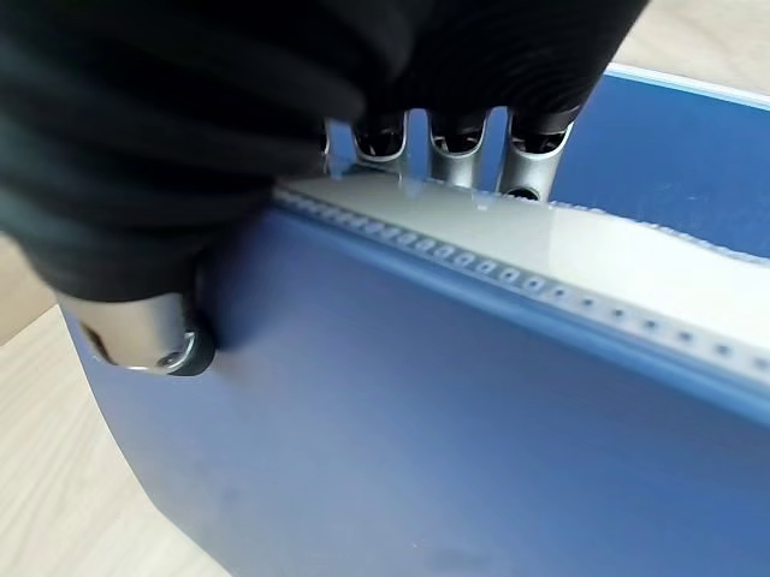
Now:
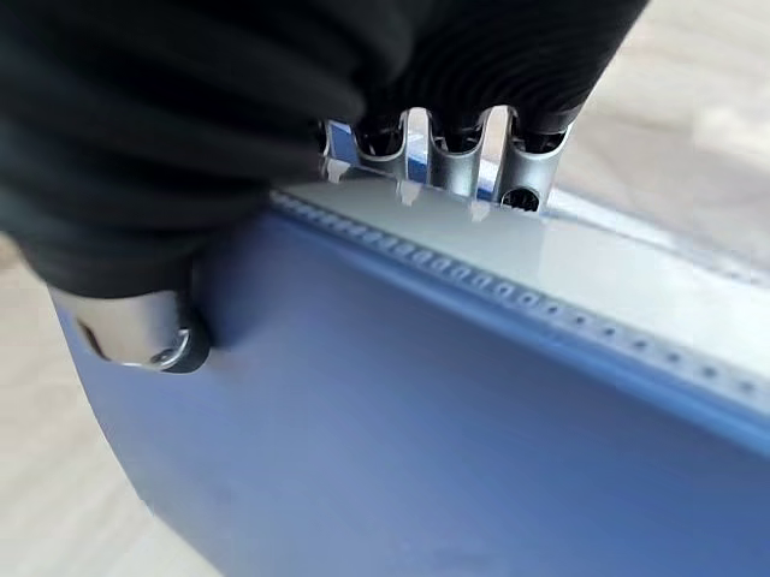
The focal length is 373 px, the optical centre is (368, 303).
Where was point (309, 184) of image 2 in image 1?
on the gripper
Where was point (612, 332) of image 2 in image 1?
moved
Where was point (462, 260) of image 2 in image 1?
moved
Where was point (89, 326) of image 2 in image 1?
on the gripper
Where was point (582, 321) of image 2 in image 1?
moved
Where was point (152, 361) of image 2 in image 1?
on the gripper
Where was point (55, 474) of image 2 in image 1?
hidden
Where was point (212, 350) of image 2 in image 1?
on the gripper
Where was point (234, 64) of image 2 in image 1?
on the gripper
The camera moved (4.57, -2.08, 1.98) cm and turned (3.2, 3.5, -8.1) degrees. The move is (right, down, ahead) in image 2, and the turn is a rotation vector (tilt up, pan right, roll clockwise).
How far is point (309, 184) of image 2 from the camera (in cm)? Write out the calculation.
Same point in image 1: it moves with the camera, so can't triangulate
Estimated depth: about 7.7 cm
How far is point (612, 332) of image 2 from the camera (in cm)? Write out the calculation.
Same point in image 1: it moved, so can't triangulate
Estimated depth: about 5.8 cm
